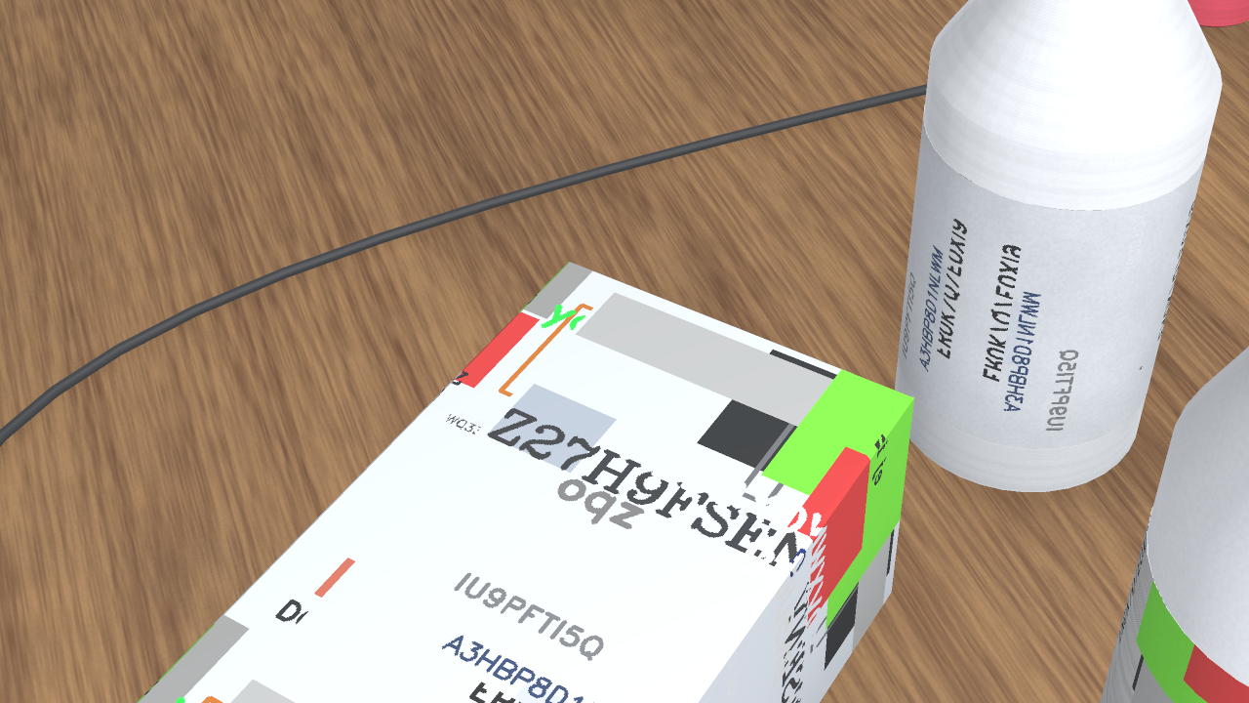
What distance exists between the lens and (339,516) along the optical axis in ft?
1.075

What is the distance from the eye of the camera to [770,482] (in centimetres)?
33.0

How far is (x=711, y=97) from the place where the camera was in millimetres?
530

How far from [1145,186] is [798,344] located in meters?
0.120

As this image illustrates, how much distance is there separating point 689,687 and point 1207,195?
264 millimetres

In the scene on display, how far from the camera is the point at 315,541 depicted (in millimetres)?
323

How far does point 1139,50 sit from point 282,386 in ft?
0.740

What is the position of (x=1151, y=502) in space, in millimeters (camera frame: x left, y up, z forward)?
(-123, -35, 407)

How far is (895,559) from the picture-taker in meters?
0.397

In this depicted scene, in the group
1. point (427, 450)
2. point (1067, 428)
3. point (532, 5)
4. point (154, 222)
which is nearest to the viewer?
point (427, 450)

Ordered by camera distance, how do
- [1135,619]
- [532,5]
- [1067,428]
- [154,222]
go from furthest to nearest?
[532,5]
[154,222]
[1067,428]
[1135,619]

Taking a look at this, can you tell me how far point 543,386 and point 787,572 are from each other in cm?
6.7

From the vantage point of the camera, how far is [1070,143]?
1.122 ft

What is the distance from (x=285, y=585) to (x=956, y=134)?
0.162 m

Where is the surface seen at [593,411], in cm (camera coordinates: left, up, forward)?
(0.6, -1.2, 34.6)

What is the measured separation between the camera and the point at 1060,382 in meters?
0.385

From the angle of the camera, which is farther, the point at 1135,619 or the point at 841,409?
the point at 841,409

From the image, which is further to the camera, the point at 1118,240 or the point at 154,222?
the point at 154,222

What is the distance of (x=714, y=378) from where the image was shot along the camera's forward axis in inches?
13.83

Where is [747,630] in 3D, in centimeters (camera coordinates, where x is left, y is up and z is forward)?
(-2.2, -4.9, 30.6)

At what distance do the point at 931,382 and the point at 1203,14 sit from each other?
0.692 ft

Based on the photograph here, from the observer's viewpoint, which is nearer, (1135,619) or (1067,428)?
(1135,619)

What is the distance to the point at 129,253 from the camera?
19.08 inches
